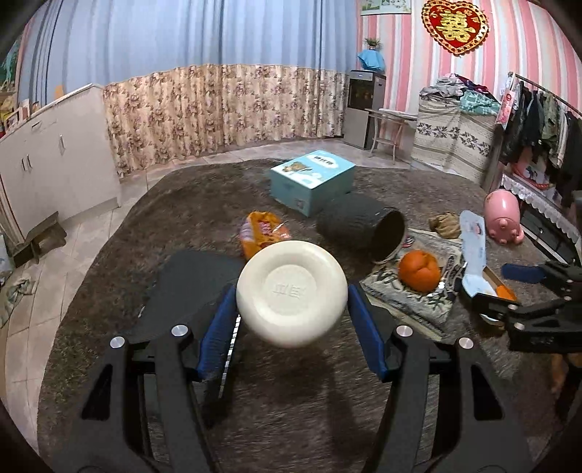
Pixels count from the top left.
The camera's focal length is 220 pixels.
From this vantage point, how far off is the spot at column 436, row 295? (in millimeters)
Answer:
168
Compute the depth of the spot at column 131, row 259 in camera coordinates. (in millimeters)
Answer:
199
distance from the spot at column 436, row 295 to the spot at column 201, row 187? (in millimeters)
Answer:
337
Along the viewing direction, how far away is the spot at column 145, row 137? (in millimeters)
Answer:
1604
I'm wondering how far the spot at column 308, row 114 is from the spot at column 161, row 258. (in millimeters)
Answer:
2699
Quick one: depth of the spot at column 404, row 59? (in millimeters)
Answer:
1802
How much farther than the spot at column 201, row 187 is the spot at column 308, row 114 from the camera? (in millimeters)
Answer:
2135
